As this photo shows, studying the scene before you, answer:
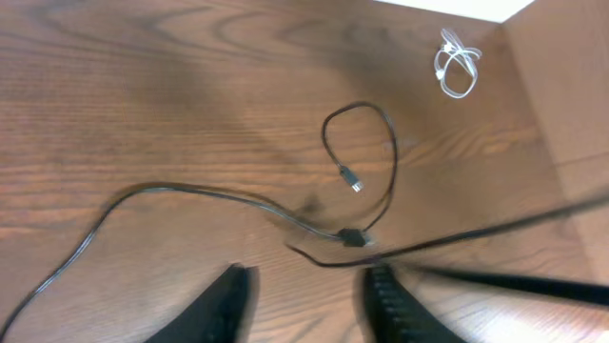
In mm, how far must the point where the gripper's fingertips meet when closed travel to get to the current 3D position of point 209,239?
309

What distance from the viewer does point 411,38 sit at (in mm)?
650

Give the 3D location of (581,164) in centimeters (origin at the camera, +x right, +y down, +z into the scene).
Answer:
(66.5, -1.8, 74.0)

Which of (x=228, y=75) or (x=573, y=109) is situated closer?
(x=228, y=75)

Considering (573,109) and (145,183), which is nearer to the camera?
(145,183)

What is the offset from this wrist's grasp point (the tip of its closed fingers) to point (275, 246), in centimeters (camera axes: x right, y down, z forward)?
(-4.1, 6.5, 31.6)

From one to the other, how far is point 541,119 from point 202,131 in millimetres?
849

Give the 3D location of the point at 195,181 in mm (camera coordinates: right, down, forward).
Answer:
(-139, 12, 386)

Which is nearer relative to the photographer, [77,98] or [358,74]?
[77,98]

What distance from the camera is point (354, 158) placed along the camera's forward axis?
50.4 centimetres

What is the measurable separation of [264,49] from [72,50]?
0.24 meters

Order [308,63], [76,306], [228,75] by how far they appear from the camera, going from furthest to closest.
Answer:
[308,63] → [228,75] → [76,306]

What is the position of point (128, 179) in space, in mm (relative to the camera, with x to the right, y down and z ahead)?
(-205, 9, 354)

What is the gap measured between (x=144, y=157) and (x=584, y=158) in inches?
36.77

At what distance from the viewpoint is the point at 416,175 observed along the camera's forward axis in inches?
21.94

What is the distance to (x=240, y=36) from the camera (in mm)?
466

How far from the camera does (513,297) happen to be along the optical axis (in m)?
0.59

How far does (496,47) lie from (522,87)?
0.418 feet

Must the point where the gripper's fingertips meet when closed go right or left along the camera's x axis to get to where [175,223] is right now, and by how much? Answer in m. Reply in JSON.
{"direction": "left", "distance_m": 0.155}

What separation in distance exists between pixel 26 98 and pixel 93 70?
0.07 m

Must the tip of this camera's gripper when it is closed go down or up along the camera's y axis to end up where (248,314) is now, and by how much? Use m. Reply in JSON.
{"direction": "down", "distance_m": 0.141}

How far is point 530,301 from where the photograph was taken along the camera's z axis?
0.61 meters

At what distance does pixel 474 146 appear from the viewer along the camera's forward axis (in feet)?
2.15

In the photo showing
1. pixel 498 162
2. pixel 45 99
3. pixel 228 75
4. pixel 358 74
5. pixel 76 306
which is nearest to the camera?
pixel 76 306

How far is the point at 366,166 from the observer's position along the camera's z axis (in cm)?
51.3

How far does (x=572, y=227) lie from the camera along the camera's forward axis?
0.75 m

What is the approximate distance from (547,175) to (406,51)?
0.48 m
